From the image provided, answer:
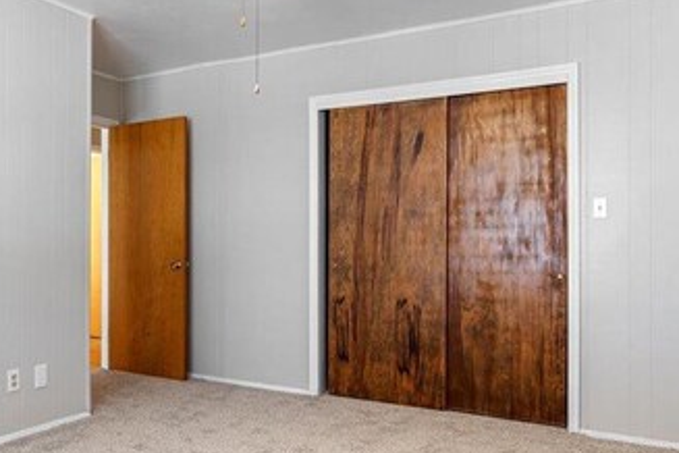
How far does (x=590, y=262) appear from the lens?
3755 millimetres

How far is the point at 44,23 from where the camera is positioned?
3.49 metres

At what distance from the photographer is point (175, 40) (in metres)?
4.25

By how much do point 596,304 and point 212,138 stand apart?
284 cm

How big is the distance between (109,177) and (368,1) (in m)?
2.58

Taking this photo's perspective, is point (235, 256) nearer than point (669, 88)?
No

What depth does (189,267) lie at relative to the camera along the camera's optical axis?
4871 millimetres

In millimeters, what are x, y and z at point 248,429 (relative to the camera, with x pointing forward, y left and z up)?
(3567, 528, -1150)

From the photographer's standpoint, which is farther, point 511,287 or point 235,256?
point 235,256

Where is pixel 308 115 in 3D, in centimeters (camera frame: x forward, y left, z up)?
(451, 24, 77)

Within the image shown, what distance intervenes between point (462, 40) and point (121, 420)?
10.1 feet

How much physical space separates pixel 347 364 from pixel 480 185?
1478 mm

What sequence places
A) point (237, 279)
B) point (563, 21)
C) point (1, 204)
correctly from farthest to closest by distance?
point (237, 279) → point (563, 21) → point (1, 204)

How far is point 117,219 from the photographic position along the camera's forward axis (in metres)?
5.05

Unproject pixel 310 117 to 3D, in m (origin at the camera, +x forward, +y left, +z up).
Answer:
(4.49, 0.22, 0.75)

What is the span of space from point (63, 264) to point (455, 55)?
2.69 meters

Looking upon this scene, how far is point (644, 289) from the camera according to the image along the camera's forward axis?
3635mm

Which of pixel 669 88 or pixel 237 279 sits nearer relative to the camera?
pixel 669 88

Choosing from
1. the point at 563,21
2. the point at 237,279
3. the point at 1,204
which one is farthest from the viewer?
the point at 237,279

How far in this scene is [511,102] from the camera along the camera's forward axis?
4.01 m

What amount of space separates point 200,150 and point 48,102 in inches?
58.2

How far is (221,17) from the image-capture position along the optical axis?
387 cm

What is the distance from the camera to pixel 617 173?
3.72 meters
